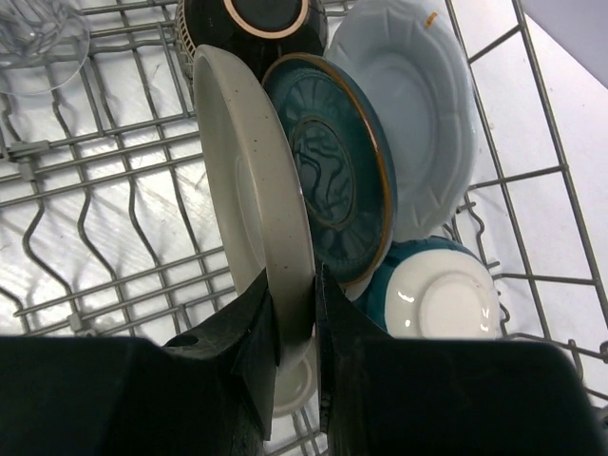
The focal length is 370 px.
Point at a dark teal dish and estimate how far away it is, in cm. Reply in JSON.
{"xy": [332, 166], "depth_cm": 21.8}
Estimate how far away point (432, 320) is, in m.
0.24
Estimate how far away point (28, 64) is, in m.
0.24
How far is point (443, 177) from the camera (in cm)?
19.8
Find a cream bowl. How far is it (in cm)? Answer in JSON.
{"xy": [257, 181], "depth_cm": 10.5}
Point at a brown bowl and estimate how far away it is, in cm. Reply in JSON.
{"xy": [252, 23], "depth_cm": 22.1}
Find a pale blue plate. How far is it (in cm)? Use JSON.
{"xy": [408, 105], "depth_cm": 22.1}
